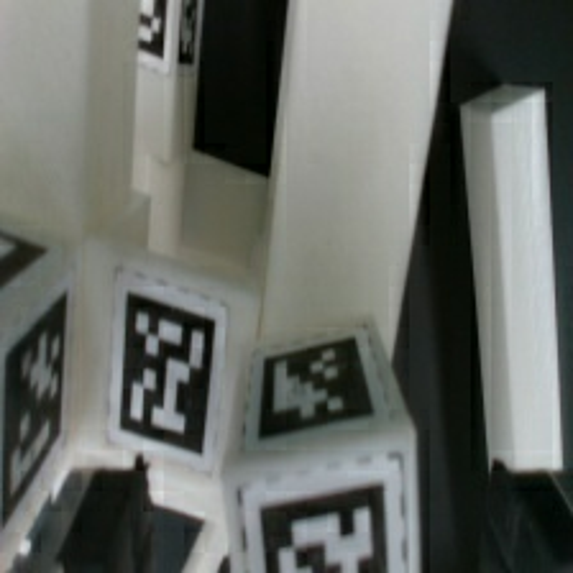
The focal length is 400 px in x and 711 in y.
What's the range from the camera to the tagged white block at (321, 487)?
Around 64 mm

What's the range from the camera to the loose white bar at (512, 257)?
Around 161 mm

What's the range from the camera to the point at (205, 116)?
Around 183 mm

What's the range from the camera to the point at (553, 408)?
Around 172 mm

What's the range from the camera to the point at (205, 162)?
Around 183 mm

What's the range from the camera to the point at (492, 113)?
Around 155 mm

